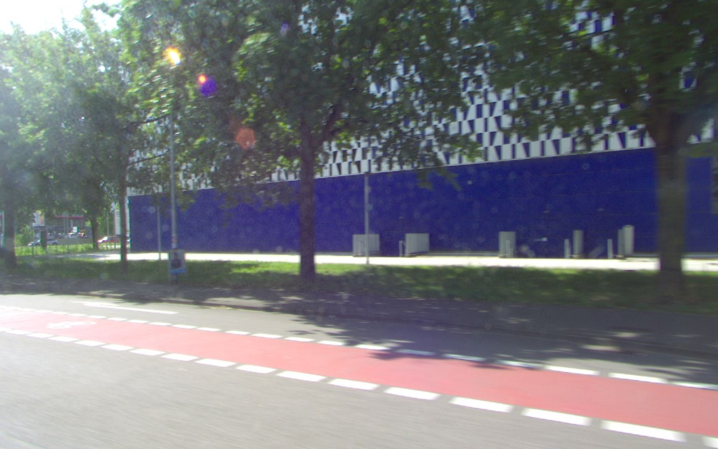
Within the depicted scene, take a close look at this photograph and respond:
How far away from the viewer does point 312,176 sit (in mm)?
16197

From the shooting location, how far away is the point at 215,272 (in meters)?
21.7

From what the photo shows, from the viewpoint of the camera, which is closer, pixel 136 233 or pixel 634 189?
pixel 634 189

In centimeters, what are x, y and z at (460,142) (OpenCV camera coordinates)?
(365, -284, 1825)

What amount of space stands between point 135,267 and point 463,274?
16487mm

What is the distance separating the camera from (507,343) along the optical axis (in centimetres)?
808

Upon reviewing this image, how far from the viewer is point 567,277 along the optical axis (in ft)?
53.2

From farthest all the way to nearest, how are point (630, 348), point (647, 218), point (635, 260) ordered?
point (647, 218)
point (635, 260)
point (630, 348)

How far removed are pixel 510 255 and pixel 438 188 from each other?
19.2 feet

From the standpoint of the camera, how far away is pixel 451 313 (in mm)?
10872

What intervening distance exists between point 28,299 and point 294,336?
1069 centimetres

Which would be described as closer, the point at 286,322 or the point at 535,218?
the point at 286,322

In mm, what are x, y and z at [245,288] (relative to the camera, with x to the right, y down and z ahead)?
(-3817, 2070, 16152)

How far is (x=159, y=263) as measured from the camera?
25914 millimetres

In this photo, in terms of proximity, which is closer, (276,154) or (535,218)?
(276,154)

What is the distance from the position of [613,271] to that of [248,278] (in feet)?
41.9

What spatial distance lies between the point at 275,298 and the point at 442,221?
16605mm

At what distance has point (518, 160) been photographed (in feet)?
86.9

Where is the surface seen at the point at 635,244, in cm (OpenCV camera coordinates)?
(1297, 95, 2390)

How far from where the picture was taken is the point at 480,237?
2748 centimetres

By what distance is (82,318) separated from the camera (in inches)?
408

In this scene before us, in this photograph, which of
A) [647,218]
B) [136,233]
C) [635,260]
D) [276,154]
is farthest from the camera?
[136,233]

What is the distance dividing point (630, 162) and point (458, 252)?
30.4ft
